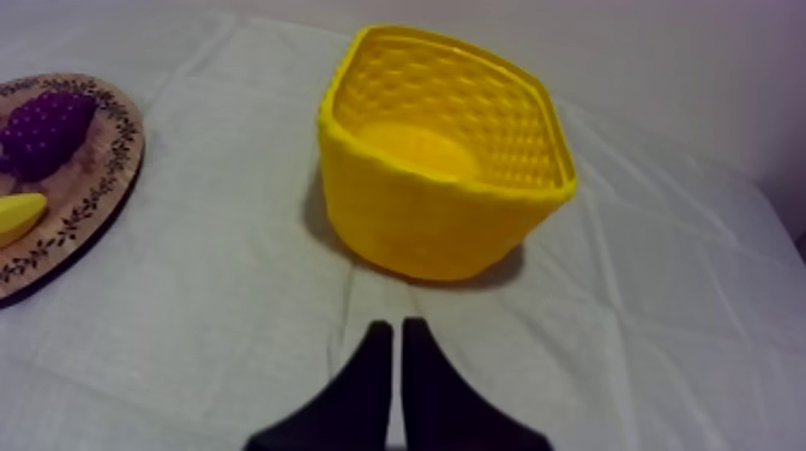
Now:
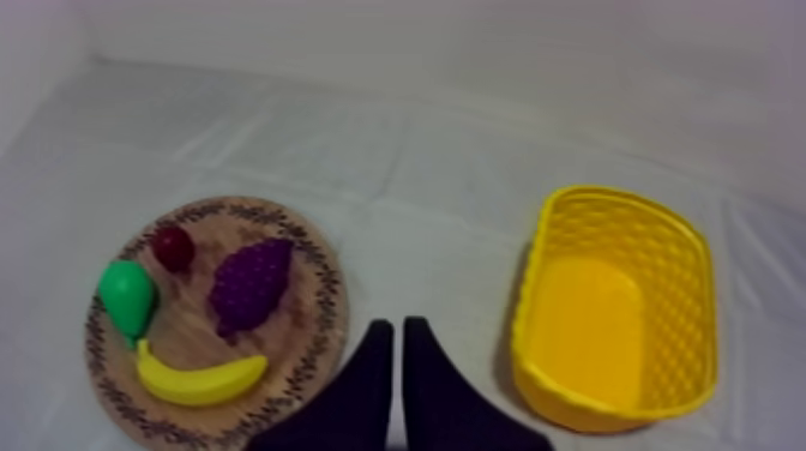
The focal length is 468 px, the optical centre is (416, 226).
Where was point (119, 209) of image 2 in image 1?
out of view
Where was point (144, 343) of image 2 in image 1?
out of view
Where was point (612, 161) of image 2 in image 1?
hidden
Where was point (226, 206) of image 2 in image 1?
[39, 82]
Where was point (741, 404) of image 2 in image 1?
[614, 272]
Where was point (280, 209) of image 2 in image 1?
[91, 80]
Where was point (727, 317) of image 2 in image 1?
[577, 193]
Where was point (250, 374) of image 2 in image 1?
[22, 210]
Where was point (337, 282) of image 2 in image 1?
[136, 132]
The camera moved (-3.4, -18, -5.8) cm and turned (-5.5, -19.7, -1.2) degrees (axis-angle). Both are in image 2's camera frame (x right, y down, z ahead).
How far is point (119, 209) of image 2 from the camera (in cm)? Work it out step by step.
In image 1: out of view, so can't triangulate
Depth by eye ~ 52.8 cm
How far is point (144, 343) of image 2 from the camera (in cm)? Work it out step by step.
In image 1: out of view, so can't triangulate
Depth by eye ~ 40.9 cm
